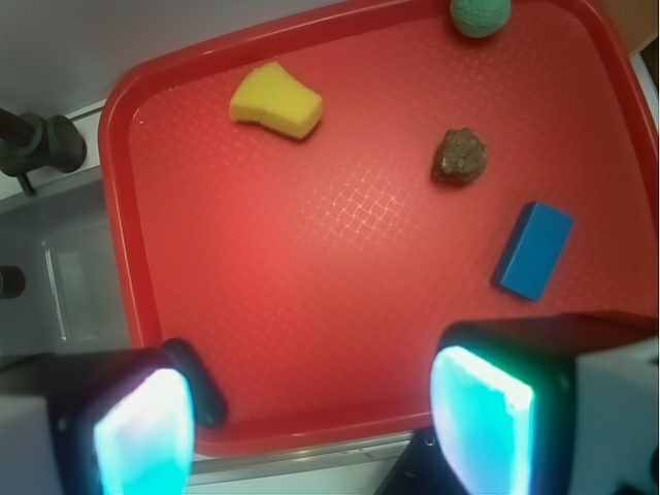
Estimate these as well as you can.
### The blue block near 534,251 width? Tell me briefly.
0.033 m

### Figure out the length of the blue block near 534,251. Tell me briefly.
Roughly 0.063 m.

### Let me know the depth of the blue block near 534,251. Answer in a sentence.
That's 0.218 m.

